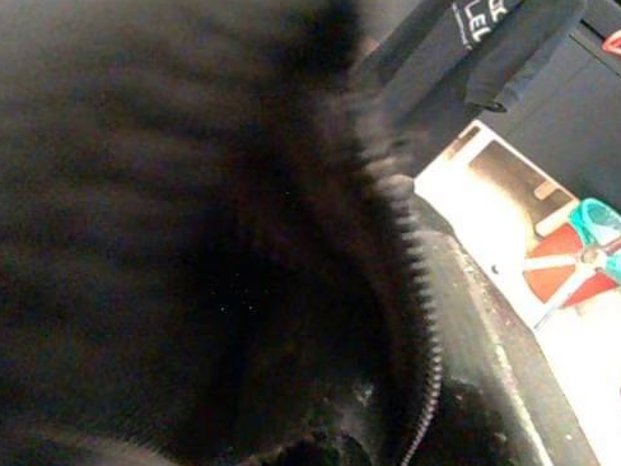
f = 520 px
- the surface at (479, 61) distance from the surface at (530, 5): 4.2 inches
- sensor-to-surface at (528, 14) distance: 31.7 inches
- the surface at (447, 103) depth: 36.2 inches
